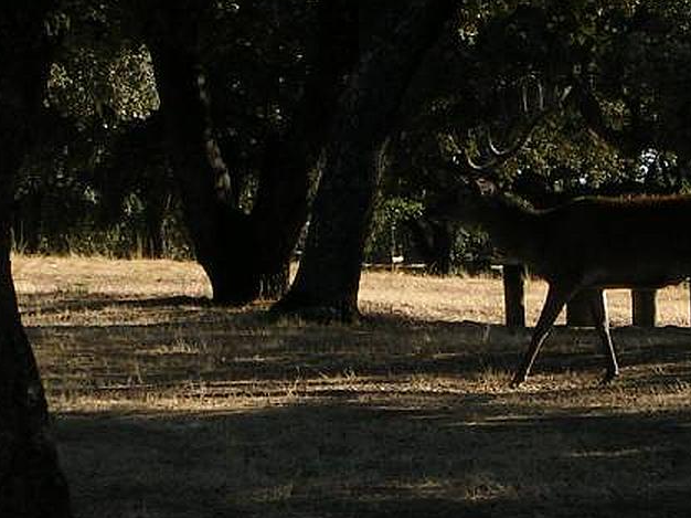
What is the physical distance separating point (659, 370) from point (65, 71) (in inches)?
693

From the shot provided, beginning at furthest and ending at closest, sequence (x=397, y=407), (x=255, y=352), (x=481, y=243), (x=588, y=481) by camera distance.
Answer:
(x=481, y=243) > (x=255, y=352) > (x=397, y=407) > (x=588, y=481)

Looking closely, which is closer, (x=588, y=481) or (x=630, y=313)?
(x=588, y=481)

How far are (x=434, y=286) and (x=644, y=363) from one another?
15.5 metres

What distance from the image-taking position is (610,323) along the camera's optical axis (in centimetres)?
2113

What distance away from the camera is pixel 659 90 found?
105 feet

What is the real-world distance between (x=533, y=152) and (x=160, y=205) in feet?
43.8

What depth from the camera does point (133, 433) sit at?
33.6 feet

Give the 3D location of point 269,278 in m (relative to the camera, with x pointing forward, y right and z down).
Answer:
(20.77, -1.03, 0.27)

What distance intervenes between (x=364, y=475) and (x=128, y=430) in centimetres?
217

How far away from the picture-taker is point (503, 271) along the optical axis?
1948 centimetres

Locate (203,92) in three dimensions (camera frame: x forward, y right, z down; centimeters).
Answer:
(2045, -190, -224)

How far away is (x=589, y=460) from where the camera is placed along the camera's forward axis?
30.5ft

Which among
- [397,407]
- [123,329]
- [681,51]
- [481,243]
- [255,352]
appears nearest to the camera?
[397,407]

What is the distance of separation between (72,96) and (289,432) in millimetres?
21118

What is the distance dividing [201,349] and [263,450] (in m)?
5.57

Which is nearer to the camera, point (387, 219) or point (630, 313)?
point (630, 313)

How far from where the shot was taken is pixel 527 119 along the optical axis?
18821 millimetres

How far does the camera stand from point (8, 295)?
599 cm

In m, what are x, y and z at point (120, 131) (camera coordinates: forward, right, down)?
(37.56, -5.53, -3.13)

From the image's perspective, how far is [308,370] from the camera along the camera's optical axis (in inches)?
536

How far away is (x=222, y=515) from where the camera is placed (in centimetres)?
808

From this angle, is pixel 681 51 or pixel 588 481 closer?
pixel 588 481
